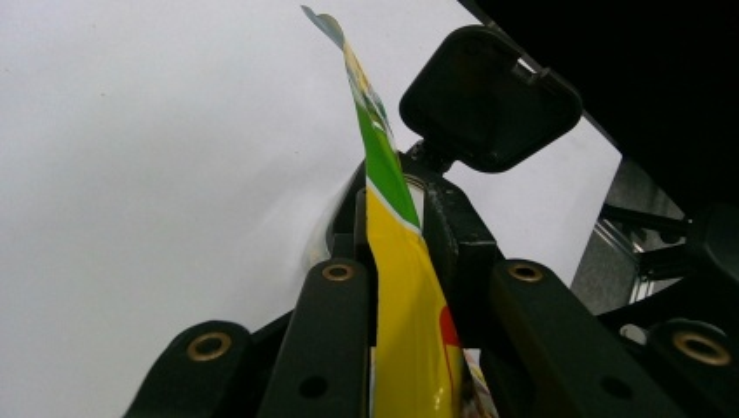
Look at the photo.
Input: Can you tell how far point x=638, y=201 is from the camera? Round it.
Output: Approx. 140 cm.
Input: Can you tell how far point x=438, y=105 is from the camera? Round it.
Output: Approx. 19 cm.
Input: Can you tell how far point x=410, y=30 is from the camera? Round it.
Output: Approx. 37 cm.
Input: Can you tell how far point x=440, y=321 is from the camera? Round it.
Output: Approx. 8 cm.
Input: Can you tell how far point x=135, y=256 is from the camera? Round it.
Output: Approx. 23 cm.
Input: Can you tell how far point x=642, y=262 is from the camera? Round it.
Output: Approx. 136 cm.
